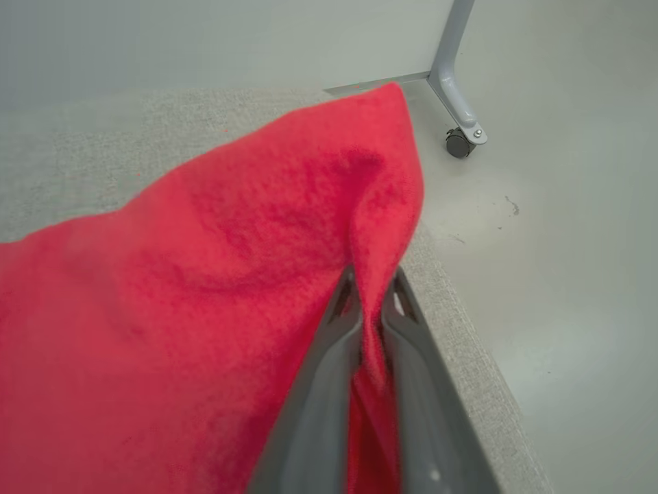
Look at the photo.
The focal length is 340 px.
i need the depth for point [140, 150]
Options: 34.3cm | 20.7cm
20.7cm
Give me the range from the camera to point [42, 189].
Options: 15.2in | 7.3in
7.3in
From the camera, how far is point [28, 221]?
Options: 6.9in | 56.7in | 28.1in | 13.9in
6.9in
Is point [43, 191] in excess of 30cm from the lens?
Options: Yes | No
No
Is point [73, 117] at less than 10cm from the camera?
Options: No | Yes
No
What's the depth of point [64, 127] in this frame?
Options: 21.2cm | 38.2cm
21.2cm
